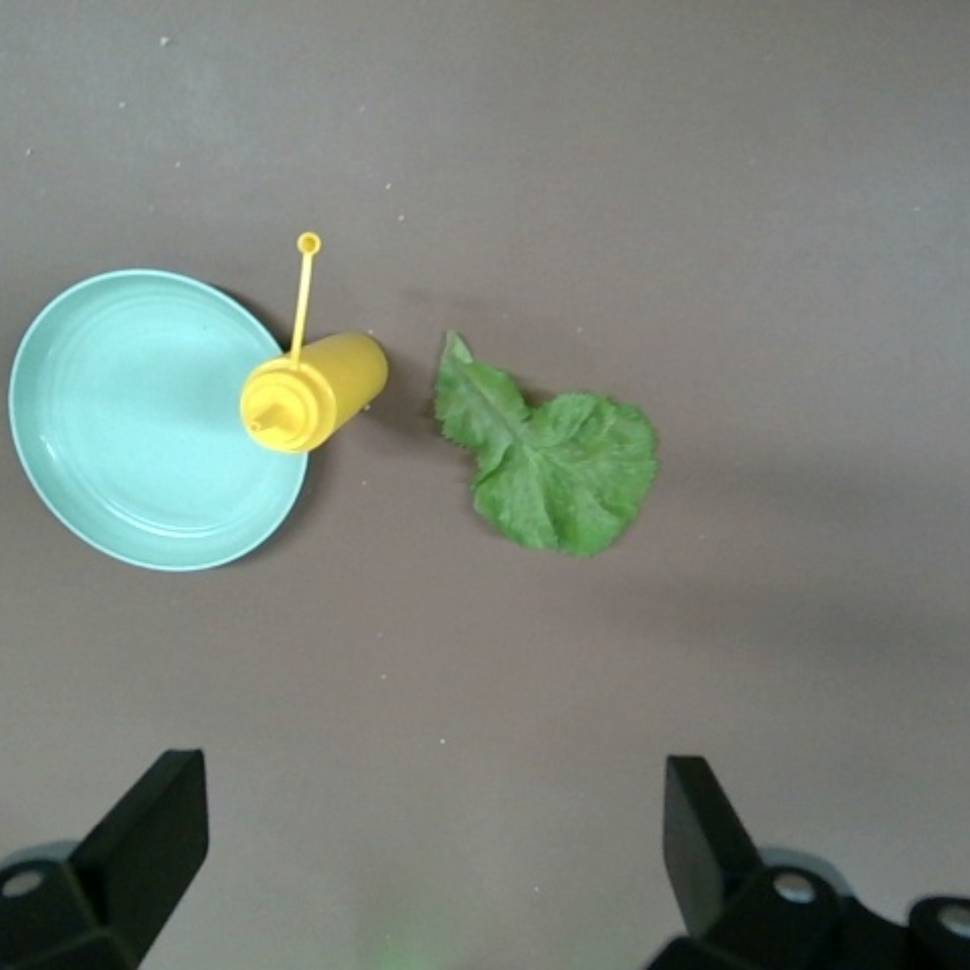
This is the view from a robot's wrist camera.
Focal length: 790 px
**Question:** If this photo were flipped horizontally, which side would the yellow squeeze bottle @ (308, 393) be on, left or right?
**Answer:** right

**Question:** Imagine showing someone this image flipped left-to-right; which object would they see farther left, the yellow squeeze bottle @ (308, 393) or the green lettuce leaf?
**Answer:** the green lettuce leaf

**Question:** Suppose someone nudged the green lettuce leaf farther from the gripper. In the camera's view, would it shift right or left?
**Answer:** right

